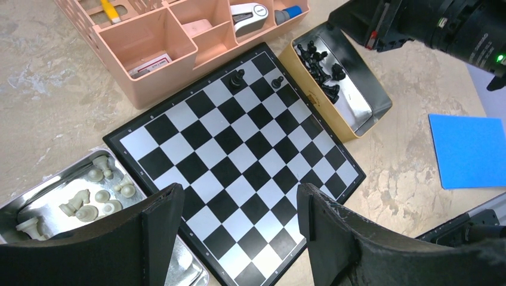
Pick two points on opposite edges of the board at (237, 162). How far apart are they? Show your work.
Actual size: about 27.9 cm
Edge pixels: (183, 90), (303, 249)
Apparent size = sqrt((303 - 183)^2 + (249 - 90)^2) = 199 px
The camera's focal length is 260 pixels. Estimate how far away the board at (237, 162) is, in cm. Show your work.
Distance from the camera = focal length * actual size / apparent size = 260 * 27.9 / 199 = 36.5 cm
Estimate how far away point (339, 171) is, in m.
0.415
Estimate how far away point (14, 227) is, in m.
0.260
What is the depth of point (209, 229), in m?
0.324
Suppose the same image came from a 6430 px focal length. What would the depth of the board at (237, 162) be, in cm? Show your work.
Distance from the camera = focal length * actual size / apparent size = 6430 * 27.9 / 199 = 901.5 cm
